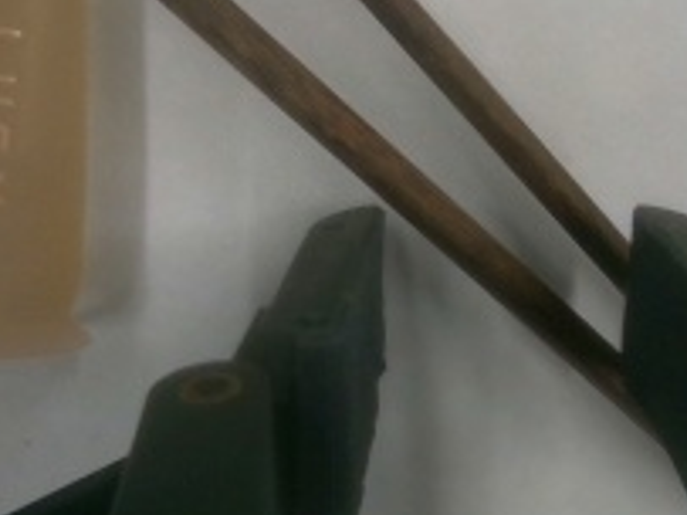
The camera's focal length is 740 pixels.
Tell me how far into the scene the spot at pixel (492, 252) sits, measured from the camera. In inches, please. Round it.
4 in
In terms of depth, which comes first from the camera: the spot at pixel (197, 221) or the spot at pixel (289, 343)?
the spot at pixel (289, 343)
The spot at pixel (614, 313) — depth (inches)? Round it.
5 in
